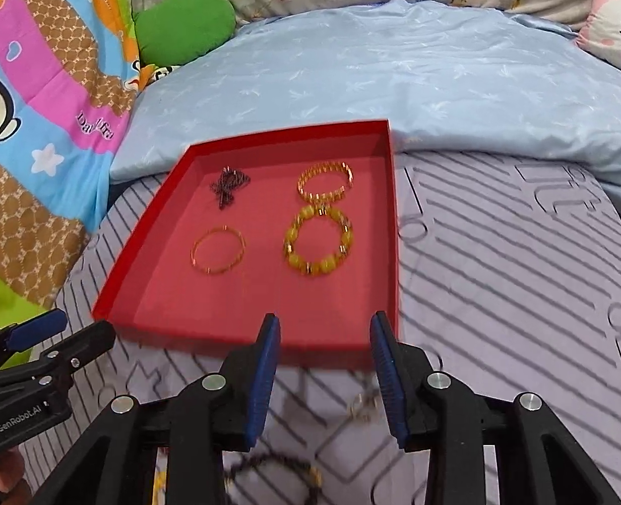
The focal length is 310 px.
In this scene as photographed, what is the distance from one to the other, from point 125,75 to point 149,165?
1.386ft

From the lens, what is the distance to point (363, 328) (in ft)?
0.696

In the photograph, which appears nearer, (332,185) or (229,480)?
(229,480)

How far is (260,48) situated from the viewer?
645 mm

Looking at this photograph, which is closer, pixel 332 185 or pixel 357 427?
pixel 357 427

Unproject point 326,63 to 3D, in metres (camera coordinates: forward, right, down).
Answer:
(0.476, 0.025, -0.331)

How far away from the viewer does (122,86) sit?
1.813 ft

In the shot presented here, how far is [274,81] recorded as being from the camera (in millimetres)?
460

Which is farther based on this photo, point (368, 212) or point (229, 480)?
point (368, 212)

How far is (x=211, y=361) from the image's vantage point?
22.0 cm

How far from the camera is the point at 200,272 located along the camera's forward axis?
28.0cm

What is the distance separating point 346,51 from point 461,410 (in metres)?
0.611

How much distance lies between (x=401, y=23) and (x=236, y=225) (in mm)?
698

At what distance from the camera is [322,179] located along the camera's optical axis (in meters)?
0.323

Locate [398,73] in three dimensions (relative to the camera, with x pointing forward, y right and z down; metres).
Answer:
(0.399, 0.130, -0.268)

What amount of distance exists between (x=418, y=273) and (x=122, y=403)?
21.3cm

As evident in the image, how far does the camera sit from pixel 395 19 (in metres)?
0.634

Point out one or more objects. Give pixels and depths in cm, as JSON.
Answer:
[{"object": "red tray", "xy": [131, 280], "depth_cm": 26.1}]
